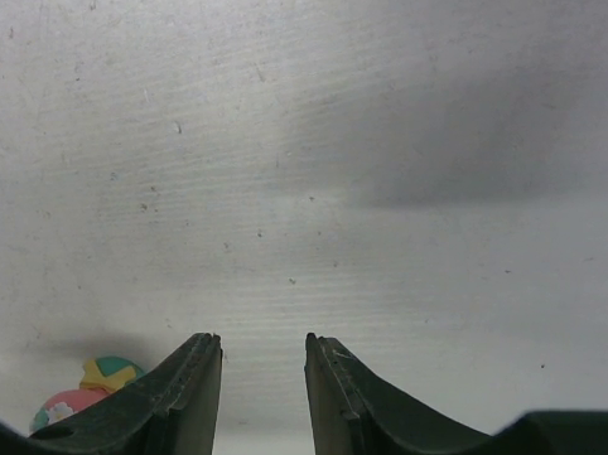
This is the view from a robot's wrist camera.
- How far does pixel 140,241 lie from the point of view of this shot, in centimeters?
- Somewhere near 22 centimeters.
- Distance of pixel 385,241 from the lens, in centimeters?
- That's 20 centimeters.
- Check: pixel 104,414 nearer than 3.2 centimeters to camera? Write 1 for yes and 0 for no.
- 0
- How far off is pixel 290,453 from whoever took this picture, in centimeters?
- Depth: 28 centimeters.
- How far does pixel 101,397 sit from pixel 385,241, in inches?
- About 6 inches.
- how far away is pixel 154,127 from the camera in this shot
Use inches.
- Looks like 8 inches.
